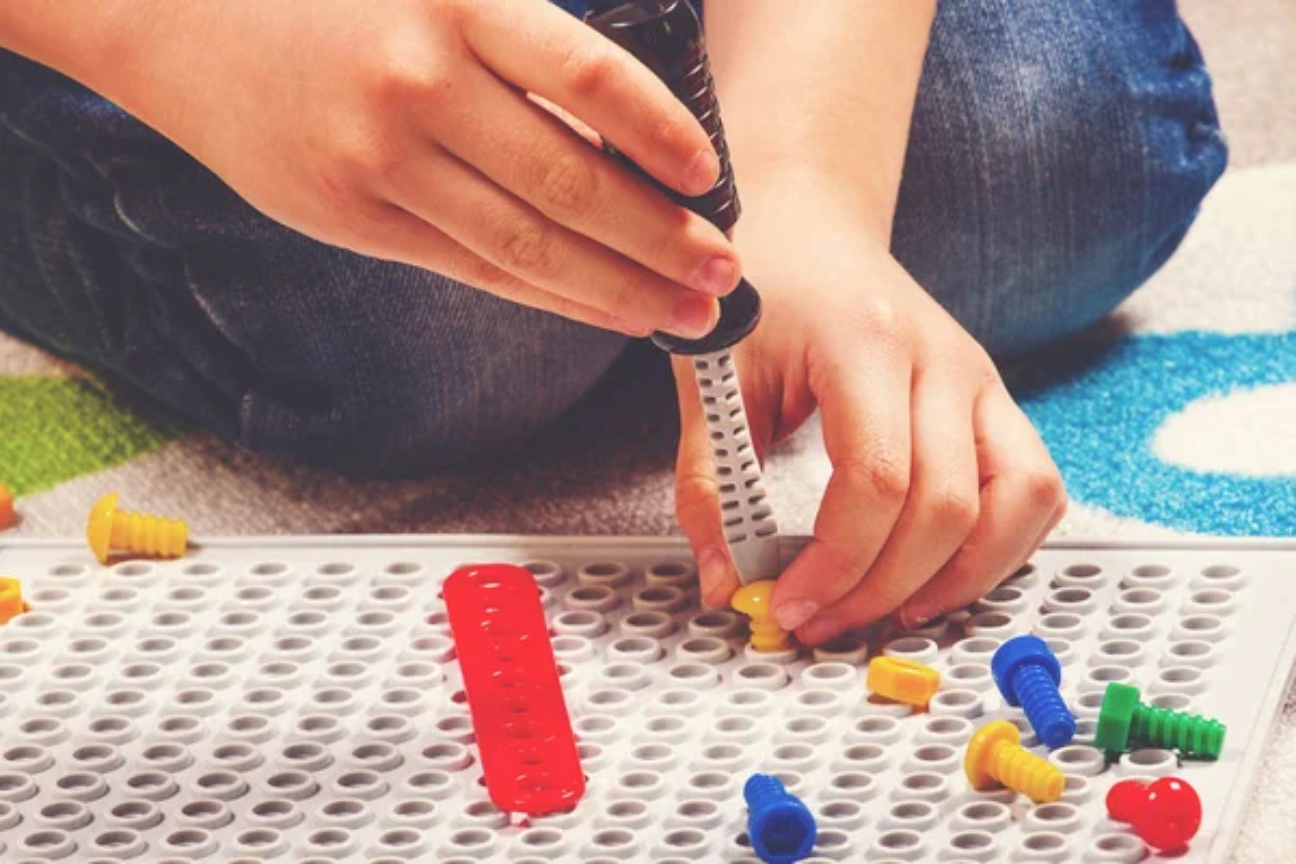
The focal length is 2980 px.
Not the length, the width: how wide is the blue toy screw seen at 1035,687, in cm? 1.1 cm
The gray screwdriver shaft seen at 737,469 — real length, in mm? 44 mm
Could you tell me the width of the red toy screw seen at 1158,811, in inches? 0.4 in
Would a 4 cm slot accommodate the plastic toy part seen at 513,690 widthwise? Yes
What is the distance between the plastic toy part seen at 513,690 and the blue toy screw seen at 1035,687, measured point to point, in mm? 98 mm
